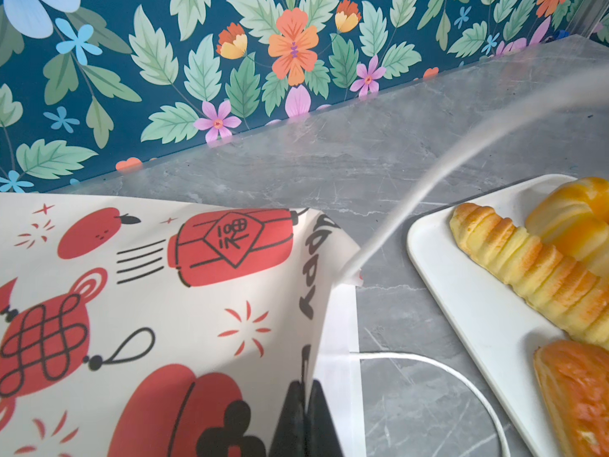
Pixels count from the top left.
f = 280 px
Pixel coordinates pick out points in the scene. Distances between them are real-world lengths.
The spot at pixel (266, 56) and the spot at pixel (193, 77) are 9.7cm apart.
From the spot at pixel (214, 27) to the spot at pixel (0, 114) it is 24.2cm.
The nearer to the camera, of the spot at pixel (78, 35) and the spot at pixel (193, 77), is the spot at pixel (78, 35).
The distance from the spot at pixel (605, 188) to the spot at pixel (499, 64) is 33.0cm.
Measured from the camera, the spot at pixel (214, 27) is 33.0cm away.
The camera's distance to the spot at pixel (266, 56) comes out to 37.2cm.
